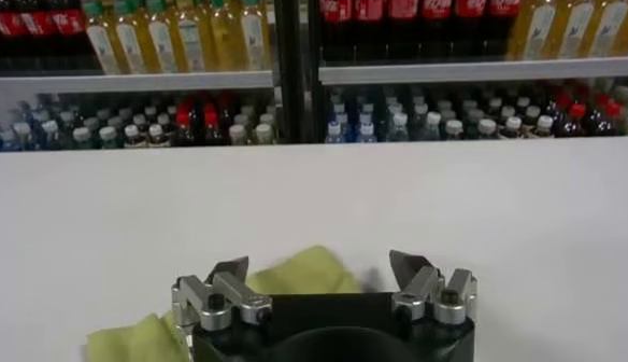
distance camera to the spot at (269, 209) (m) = 0.29
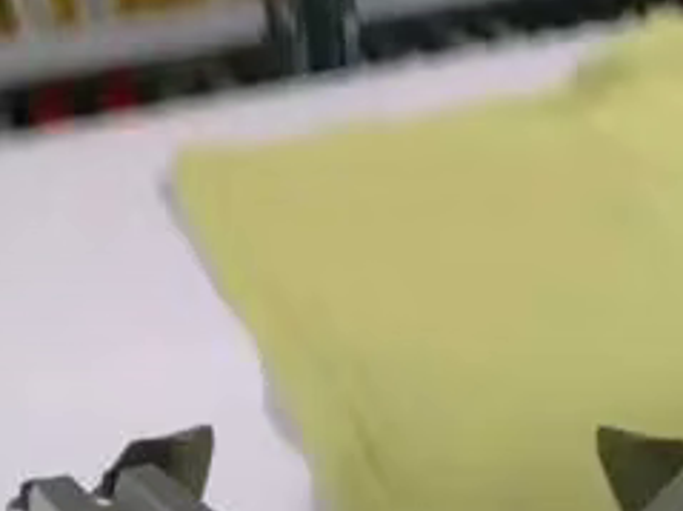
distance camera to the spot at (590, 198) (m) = 0.47
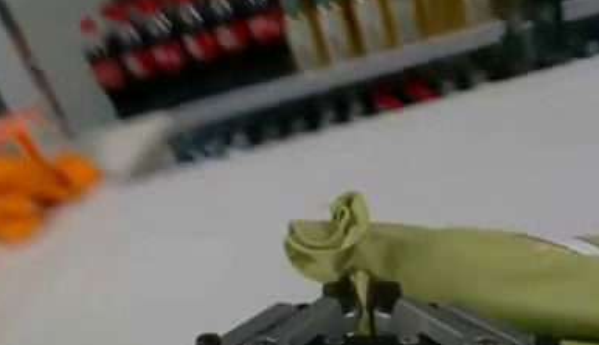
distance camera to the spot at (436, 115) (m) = 0.54
